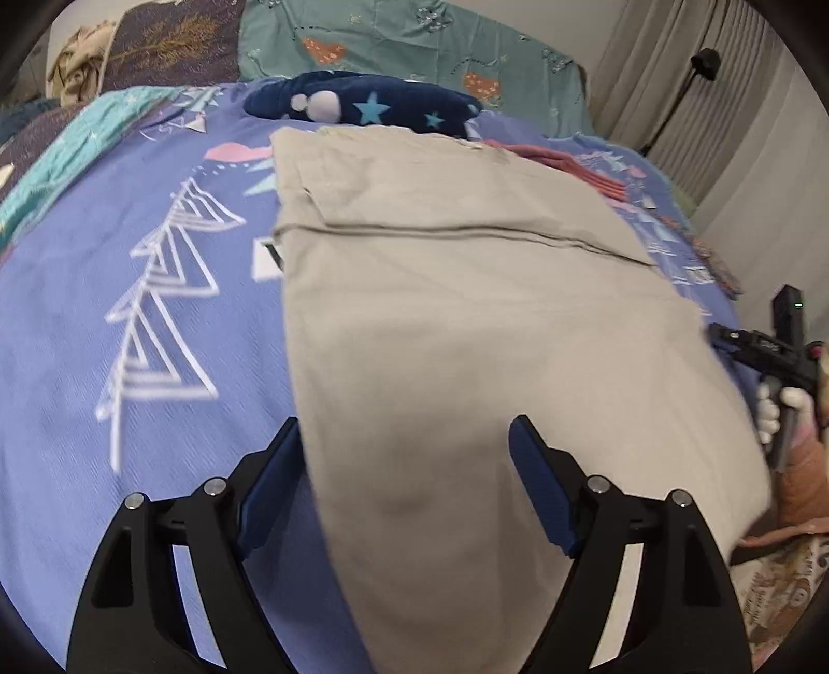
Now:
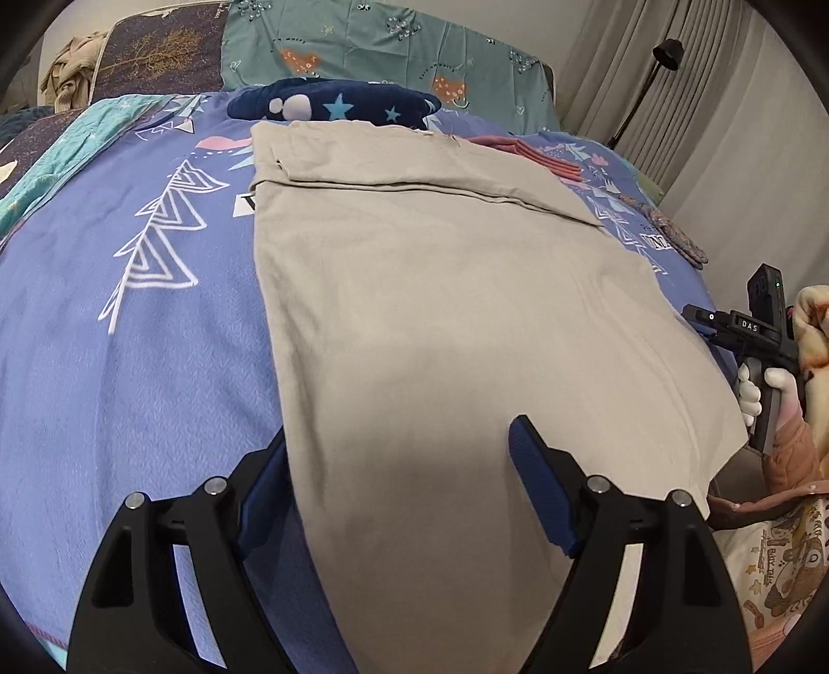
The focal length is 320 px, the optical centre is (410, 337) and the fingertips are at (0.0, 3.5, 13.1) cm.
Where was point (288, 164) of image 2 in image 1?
[321, 195]
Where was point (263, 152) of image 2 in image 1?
[288, 174]
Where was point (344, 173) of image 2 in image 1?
[391, 210]
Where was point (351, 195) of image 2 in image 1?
[404, 245]
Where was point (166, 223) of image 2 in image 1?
[166, 284]
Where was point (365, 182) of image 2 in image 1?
[419, 225]
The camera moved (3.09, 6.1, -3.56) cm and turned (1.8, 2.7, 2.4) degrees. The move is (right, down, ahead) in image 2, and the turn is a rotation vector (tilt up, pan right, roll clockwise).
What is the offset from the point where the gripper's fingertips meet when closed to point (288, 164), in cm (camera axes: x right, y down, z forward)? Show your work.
In image 1: (321, 195)
Lens distortion: too large to triangulate
Depth by eye ≈ 23.0 cm
Right of the camera ≈ -10.4 cm
Down from the camera ≈ -14.8 cm
Offset = (right, down, depth) − fingertips = (-10.4, -14.8, 23.0) − (0.0, 3.5, 13.1) = (-10.4, -18.3, 9.9) cm
Is that point where the fingertips would close? no
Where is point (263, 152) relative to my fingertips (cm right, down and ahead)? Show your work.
In image 1: (288, 174)
Lens distortion: too large to triangulate
Depth by eye ≈ 23.4 cm
Right of the camera ≈ -13.5 cm
Down from the camera ≈ -16.9 cm
Offset = (right, down, depth) − fingertips = (-13.5, -16.9, 23.4) − (0.0, 3.5, 13.1) = (-13.5, -20.4, 10.3) cm
Is that point where the fingertips would close? no
